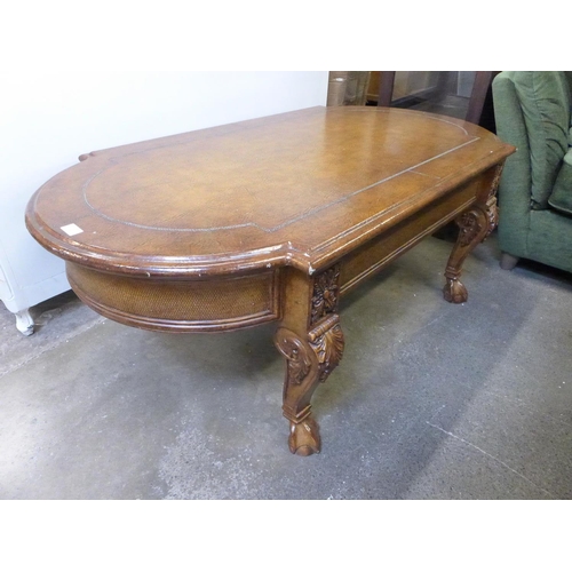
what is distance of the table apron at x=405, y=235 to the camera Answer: Roughly 1.40 meters from the viewpoint.
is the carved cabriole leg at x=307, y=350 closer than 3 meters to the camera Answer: yes
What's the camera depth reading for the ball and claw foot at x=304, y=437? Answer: 1.39 meters, roughly.
